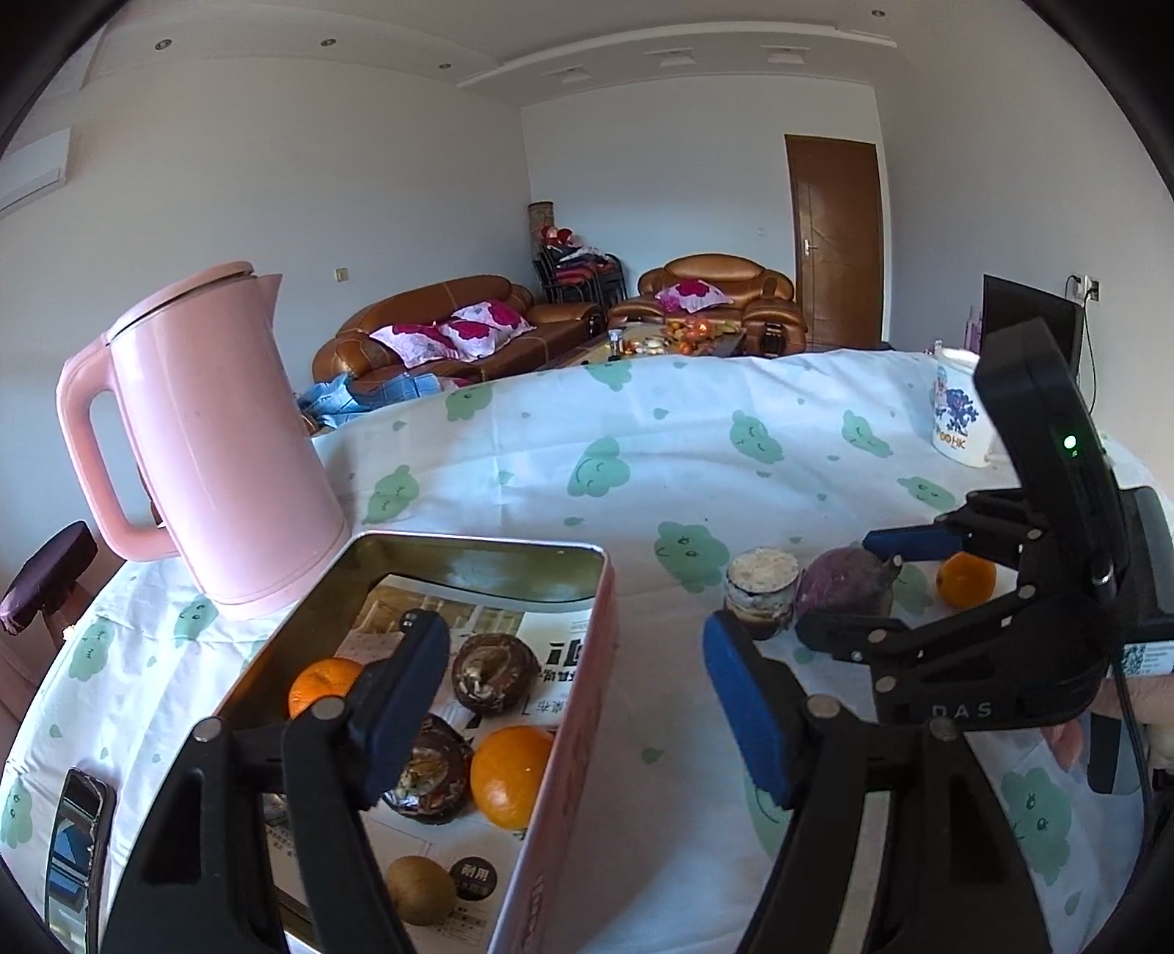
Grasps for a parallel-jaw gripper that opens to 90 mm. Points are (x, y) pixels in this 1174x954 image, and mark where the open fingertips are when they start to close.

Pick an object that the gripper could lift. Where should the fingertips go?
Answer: [[475, 755], [517, 624]]

